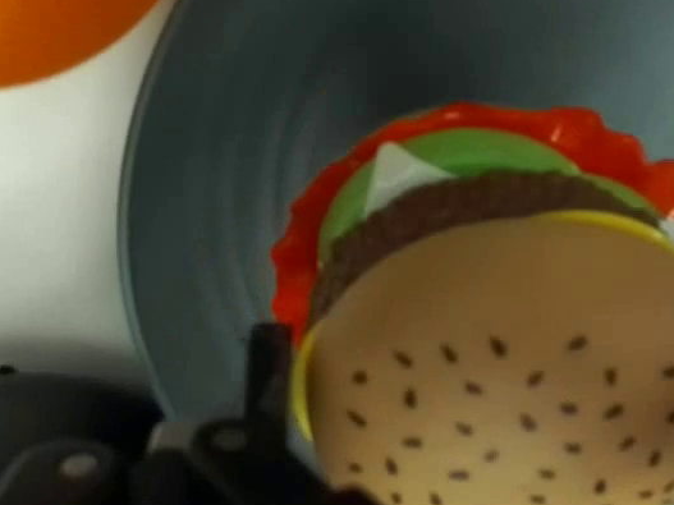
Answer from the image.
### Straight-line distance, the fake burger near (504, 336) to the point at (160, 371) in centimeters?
Between the fake burger near (504, 336) and the point at (160, 371), the distance is 12.0 cm.

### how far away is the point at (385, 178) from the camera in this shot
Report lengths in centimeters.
The depth of the point at (385, 178) is 15.5 cm.

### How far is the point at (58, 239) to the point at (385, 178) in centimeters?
The Euclidean distance from the point at (58, 239) to the point at (385, 178) measures 12.5 cm.

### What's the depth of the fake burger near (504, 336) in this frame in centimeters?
The fake burger near (504, 336) is at a depth of 13.0 cm.

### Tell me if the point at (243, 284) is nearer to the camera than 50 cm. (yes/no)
Yes

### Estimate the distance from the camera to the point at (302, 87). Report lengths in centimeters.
The distance between the camera and the point at (302, 87) comes out to 21.5 cm.

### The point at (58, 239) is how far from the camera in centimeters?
The point at (58, 239) sits 24.9 cm from the camera.

